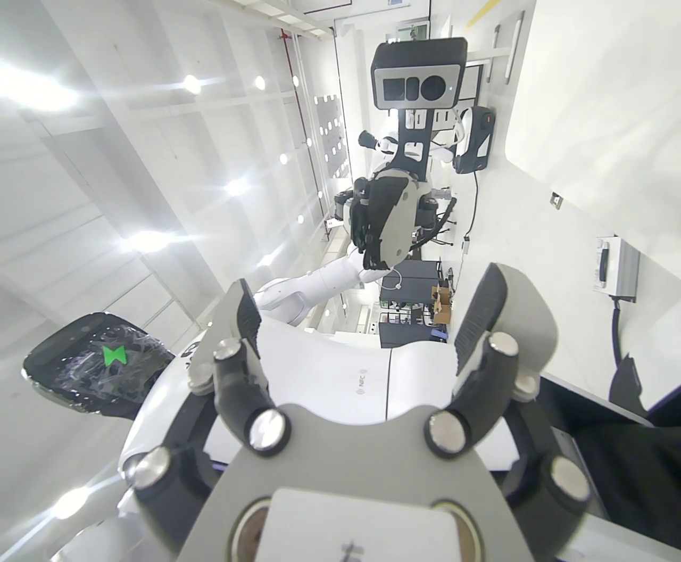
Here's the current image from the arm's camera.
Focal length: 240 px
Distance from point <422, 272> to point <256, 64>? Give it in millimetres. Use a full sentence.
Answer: Measured point to point, point <256, 64> and point <422, 272> are 6056 millimetres apart.
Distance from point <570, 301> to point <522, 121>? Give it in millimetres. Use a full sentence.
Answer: Measured point to point, point <522, 121> and point <570, 301> are 1358 millimetres apart.
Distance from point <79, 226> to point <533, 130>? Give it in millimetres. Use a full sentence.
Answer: Measured point to point, point <533, 130> and point <79, 226> are 5118 millimetres apart.
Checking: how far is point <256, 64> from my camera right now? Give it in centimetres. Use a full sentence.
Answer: In this image, the depth of point <256, 64> is roughly 546.4 centimetres.
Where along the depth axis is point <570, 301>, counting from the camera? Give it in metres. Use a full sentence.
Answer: Point <570, 301> sits 1.382 metres from the camera.
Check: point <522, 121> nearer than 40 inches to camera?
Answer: Yes
